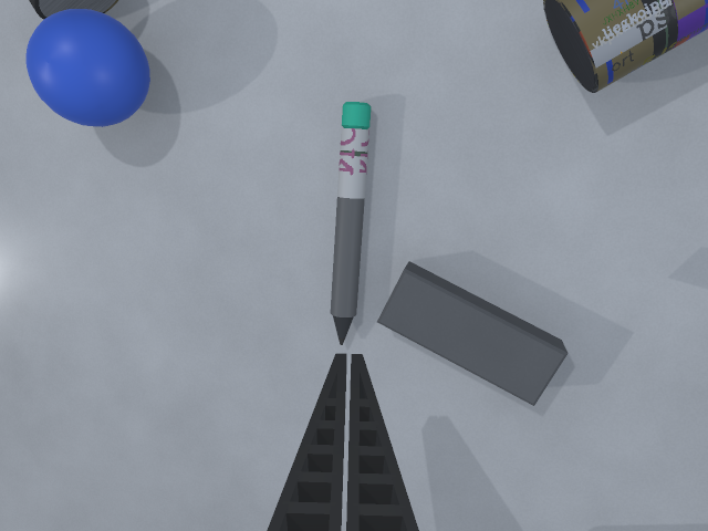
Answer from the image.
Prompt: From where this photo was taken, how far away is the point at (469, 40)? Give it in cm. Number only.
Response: 18.0

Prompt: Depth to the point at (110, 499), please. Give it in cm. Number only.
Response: 25.2

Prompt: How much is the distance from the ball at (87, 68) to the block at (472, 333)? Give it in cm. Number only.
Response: 15.6

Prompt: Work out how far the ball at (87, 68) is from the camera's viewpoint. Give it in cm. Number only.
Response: 17.3

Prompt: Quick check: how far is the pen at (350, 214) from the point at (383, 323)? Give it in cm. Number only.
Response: 4.1

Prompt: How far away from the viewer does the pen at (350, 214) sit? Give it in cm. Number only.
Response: 19.0

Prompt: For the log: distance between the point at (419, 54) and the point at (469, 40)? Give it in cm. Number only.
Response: 1.7

